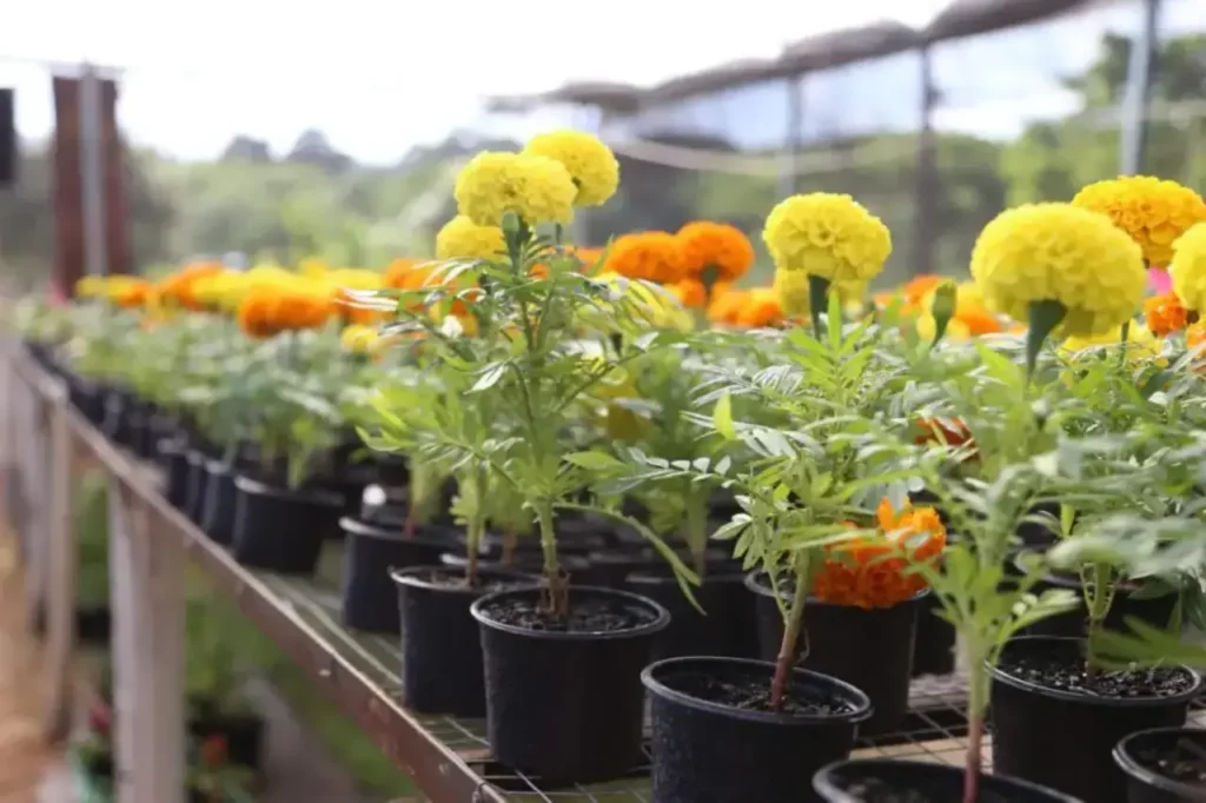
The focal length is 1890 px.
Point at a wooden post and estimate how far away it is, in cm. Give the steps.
Pixel: (60, 568)
Edge pixels: (58, 740), (60, 383)
Apparent span = √((60 - 58)² + (740 - 383)²) = 357 px
True span ≈ 63.1 cm
Depth = focal length · true span / apparent span = 1890 · 63.1 / 357 = 334.1 cm
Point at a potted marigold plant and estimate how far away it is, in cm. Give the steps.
Pixel: (541, 470)
Edge pixels: (531, 143), (569, 780)
Apparent span = √((569 - 531)² + (780 - 143)²) = 638 px
True span ≈ 40.5 cm
Depth = focal length · true span / apparent span = 1890 · 40.5 / 638 = 120.0 cm
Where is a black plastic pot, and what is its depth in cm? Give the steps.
Pixel: (565, 688)
Edge pixels: (558, 782), (572, 589)
Apparent span = √((572 - 558)² + (782 - 589)²) = 194 px
True span ≈ 12.2 cm
Depth = focal length · true span / apparent span = 1890 · 12.2 / 194 = 118.9 cm
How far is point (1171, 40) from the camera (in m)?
2.22
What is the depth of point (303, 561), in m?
1.82
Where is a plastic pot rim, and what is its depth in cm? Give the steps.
Pixel: (939, 768)
Edge pixels: (813, 775), (1081, 802)
Apparent span = √((1081 - 813)² + (802 - 775)²) = 269 px
True span ≈ 13.6 cm
Depth = focal length · true span / apparent span = 1890 · 13.6 / 269 = 95.6 cm
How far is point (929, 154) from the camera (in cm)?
286.9
